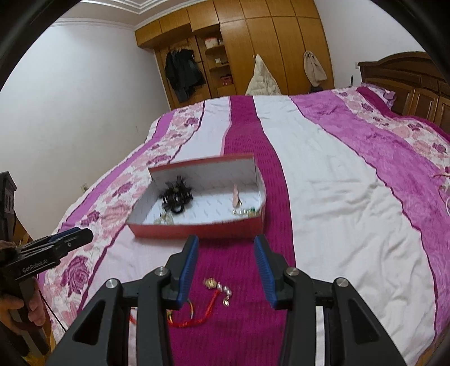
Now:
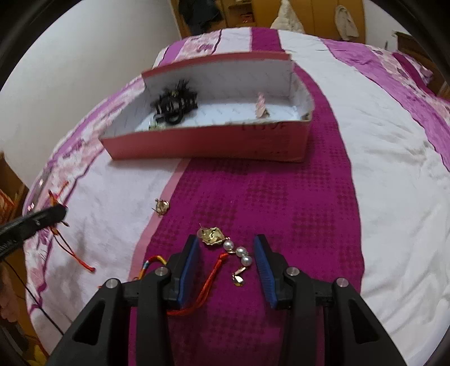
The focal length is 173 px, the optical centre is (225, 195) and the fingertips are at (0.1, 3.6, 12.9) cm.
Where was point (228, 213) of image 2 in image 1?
[218, 272]
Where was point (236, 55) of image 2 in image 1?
[216, 159]
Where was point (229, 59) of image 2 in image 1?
[211, 161]
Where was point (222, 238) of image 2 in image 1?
[216, 283]
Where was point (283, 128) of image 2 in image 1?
[245, 222]
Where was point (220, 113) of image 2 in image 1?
[209, 204]
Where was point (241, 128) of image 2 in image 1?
[221, 224]
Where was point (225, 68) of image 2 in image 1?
[210, 168]
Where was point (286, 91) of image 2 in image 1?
[254, 179]
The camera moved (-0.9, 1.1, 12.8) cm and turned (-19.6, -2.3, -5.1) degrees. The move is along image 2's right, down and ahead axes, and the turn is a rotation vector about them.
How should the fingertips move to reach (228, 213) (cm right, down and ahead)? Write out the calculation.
Same point in image 1: (218, 272)
Lens distortion: small
Without the rotation = (218, 272) rotated by (19.6, 2.3, 5.1) degrees = (222, 208)
Shift in x = 222 - 228 = -6 px, too small to triangulate
Depth by eye ~ 14.3 cm
Right of the camera = (x - centre x) * depth / focal length = (228 - 225) * 14.3 / 173 = 0.2 cm
Down from the camera = (y - centre y) * depth / focal length = (213 - 195) * 14.3 / 173 = 1.5 cm
Offset = (right, down, depth) - fingertips = (0.2, 1.5, 14.3) - (0.1, 3.6, 12.9) = (0.1, -2.1, 1.4) cm
Is that point where the fingertips would close? no
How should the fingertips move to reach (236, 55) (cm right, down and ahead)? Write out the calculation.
Same point in image 1: (216, 159)
Lens distortion: too large to triangulate
Depth by eye ~ 20.2 cm
Right of the camera ~ 1.7 cm
Down from the camera ~ -21.7 cm
Offset = (right, down, depth) - fingertips = (1.7, -21.7, 20.2) - (0.1, 3.6, 12.9) = (1.6, -25.3, 7.3) cm
Is that point where the fingertips would close? no
